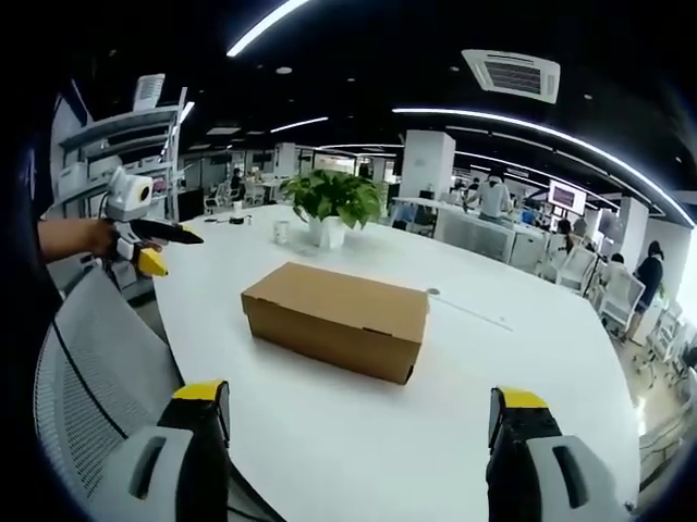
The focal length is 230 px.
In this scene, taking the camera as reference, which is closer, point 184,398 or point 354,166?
point 184,398

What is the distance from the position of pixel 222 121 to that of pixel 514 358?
6.450 metres

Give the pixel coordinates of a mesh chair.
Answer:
(82, 402)

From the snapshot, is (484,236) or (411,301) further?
(484,236)

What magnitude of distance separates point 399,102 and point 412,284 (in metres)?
4.422

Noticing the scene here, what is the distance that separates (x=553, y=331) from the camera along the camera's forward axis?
0.465 metres

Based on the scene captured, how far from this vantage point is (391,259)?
827mm

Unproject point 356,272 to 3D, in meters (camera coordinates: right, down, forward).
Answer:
(-0.007, -0.023, 0.689)

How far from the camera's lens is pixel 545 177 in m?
4.268

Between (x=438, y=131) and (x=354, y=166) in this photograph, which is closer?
(x=438, y=131)

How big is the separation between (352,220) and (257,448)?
29.20 inches

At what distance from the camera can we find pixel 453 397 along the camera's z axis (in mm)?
301

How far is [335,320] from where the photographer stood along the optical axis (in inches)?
12.34

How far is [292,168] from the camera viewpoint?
548.8 centimetres

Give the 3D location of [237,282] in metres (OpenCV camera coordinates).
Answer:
(-0.329, 0.005, 0.565)

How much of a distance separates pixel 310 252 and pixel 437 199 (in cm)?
508.8

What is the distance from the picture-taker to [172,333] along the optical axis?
34.6 cm

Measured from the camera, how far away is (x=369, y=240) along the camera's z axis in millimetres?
1017

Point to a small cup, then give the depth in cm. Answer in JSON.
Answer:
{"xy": [282, 232], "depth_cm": 87.2}
